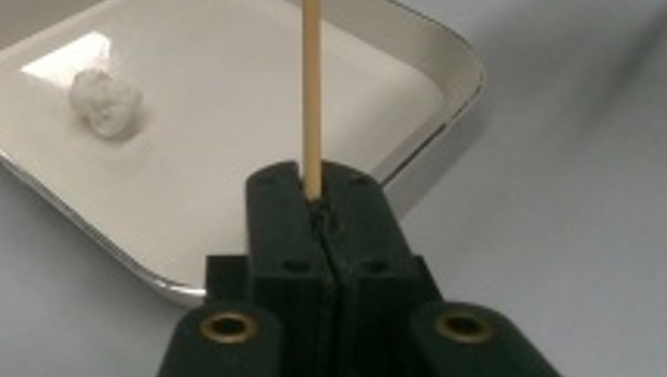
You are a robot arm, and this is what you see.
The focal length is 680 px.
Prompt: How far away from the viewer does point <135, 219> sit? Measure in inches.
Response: 7

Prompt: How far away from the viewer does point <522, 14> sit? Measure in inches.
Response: 12

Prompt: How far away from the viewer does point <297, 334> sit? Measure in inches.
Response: 3

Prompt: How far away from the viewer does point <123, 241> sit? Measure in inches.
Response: 7

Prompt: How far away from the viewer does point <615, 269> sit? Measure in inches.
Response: 8

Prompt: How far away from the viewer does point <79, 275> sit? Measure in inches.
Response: 7

